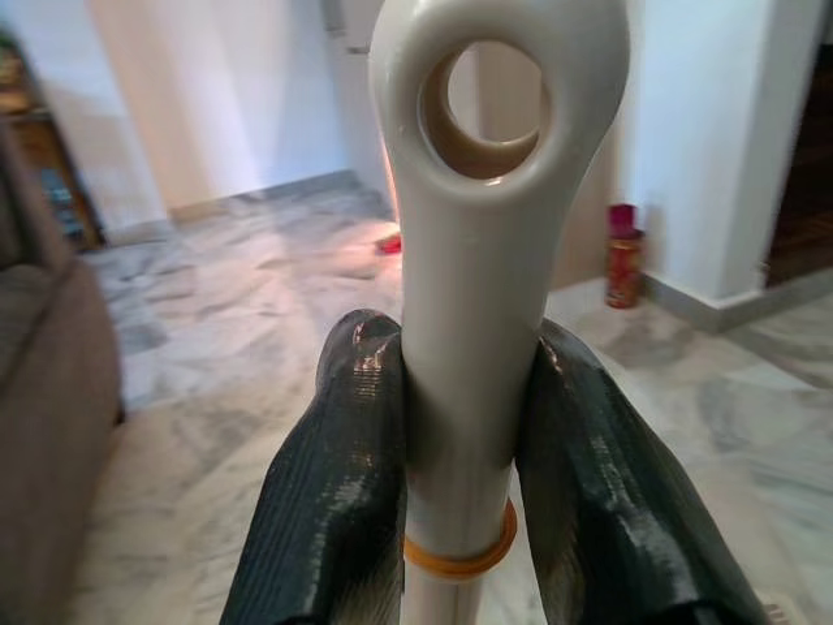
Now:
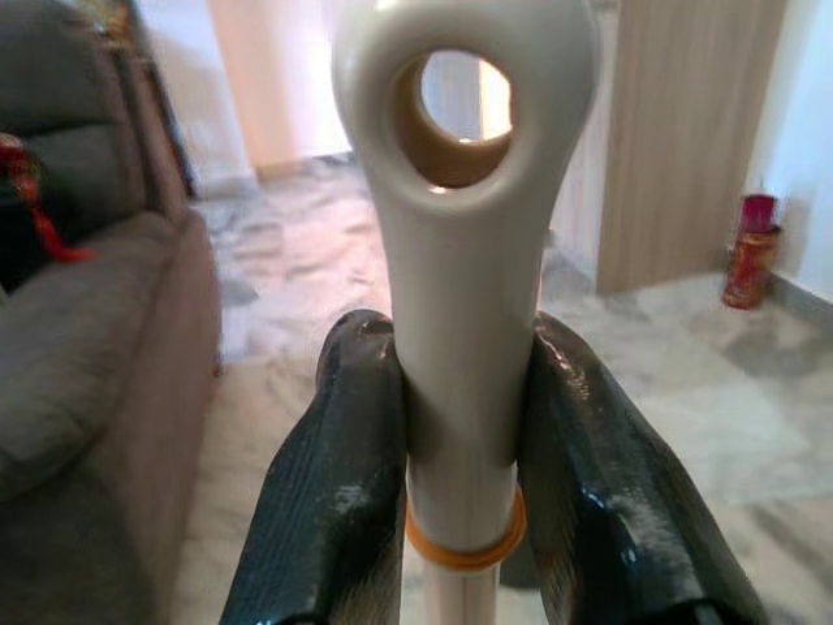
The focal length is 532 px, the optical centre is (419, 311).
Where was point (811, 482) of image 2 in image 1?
hidden
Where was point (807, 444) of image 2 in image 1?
[671, 426]
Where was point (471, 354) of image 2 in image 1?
moved
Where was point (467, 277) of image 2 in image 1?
moved
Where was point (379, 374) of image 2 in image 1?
on the gripper
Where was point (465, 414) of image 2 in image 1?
moved
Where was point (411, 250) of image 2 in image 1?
moved
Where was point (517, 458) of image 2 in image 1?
on the gripper
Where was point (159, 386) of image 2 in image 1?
[30, 436]
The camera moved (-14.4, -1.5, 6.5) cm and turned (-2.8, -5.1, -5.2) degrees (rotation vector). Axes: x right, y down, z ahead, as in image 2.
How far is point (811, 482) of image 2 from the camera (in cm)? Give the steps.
Match in image 1: hidden, so can't triangulate
Depth by eye ~ 98.6 cm
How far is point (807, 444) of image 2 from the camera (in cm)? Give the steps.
Match in image 1: (671, 426)
Lens distortion: small
With the camera's turn undone = (671, 426) rotated by (2.8, 5.1, 5.2) degrees = (718, 429)
Disparity in x = 718 - 807 = -89 px
Pixels from centre = 718 - 419 = 299 px
Depth = (focal length * move right - pixels from centre * move ahead) / disparity = (532 * (-14.4) - 299 * 6.5) / (-89) = (-7660.8 - 1943.5) / (-89) = -9604.3 / (-89) = 107.9 cm
